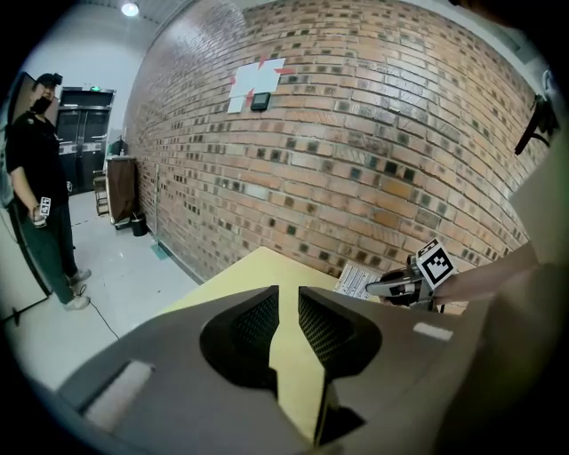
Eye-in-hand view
which farther the card at <356, 280> or point <199, 264>: point <199, 264>
distance camera to point <191, 240> (centimetres): 95.7
sensor-to-point <181, 283> distance (centimetres): 108.9
camera proximity point <279, 217> vs point <323, 192>: point <323, 192>
point <261, 241> distance from viewpoint (centimetres): 67.9
range to point <271, 203> (centimetres): 60.4
